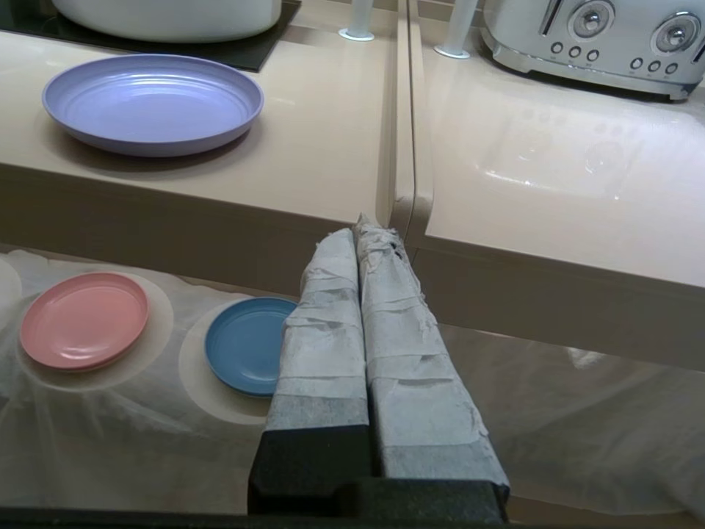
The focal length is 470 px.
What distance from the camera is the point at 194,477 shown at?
0.73m

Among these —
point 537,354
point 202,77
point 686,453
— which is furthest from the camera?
point 686,453

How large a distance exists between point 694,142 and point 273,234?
55.5 centimetres

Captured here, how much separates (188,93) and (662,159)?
536mm

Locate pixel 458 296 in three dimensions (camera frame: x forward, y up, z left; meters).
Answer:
(0.418, -0.028, -0.091)

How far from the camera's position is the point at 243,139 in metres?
0.45

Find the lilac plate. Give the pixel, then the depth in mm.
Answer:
(152, 101), 478 mm

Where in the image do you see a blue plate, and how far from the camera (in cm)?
(246, 344), 77.8 cm

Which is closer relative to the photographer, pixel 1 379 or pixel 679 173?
pixel 679 173

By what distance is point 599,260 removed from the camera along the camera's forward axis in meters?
0.39

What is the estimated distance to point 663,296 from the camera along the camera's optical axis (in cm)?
39.7

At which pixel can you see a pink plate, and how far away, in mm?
[84, 319], 758 mm

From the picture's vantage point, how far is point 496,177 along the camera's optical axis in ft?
1.56

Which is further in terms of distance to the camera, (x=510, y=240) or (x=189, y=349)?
(x=189, y=349)

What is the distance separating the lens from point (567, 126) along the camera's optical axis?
59.8 cm

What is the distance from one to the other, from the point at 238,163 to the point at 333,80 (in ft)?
0.76

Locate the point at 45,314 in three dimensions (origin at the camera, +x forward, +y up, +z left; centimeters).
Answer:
(74.9, -8.3, 50.8)

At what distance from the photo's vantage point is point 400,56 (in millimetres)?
608

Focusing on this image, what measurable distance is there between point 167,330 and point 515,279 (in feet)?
1.93

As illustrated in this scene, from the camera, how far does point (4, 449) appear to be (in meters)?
0.71
